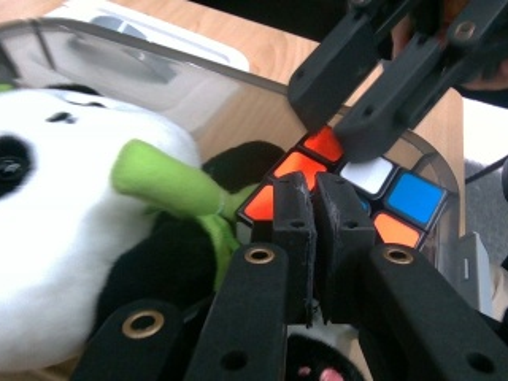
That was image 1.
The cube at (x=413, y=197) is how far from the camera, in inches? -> 4.1 inches.
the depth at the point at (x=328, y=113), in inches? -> 5.1 inches.
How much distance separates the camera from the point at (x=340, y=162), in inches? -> 5.0 inches.
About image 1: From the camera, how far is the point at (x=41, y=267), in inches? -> 4.6 inches.
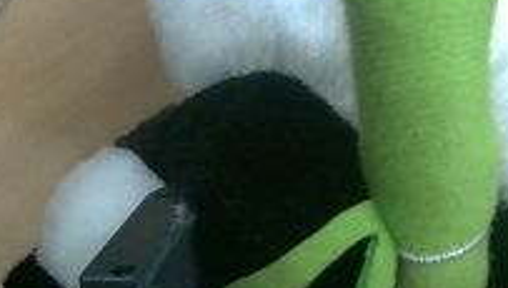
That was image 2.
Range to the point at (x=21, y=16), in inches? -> 10.3 inches.
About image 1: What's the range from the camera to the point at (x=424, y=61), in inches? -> 3.9 inches.
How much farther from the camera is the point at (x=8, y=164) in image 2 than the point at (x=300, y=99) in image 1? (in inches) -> 5.0 inches.
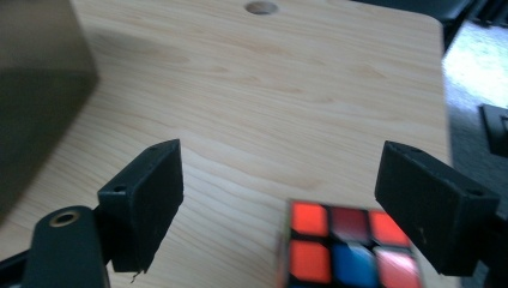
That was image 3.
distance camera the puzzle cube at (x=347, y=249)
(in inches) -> 4.4 inches.
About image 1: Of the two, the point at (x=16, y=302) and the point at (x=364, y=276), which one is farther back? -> The point at (x=16, y=302).
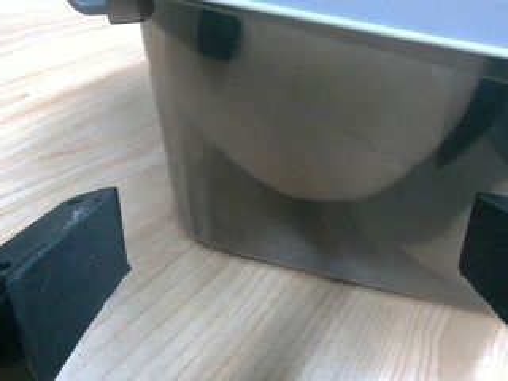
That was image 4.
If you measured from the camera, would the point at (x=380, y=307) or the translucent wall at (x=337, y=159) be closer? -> The translucent wall at (x=337, y=159).
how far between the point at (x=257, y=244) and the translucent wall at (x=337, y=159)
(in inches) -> 2.4 inches.
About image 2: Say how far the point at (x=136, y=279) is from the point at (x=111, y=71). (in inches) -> 7.5 inches.
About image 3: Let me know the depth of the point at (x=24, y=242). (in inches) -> 6.6 inches.
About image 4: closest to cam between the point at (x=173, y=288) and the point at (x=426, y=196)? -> The point at (x=426, y=196).
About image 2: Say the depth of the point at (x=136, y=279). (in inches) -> 2.7 inches.
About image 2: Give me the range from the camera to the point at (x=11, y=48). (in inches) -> 10.0 inches.
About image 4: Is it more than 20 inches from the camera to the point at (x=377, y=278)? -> No.
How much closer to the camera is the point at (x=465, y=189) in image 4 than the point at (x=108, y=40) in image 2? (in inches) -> 6.0 inches.
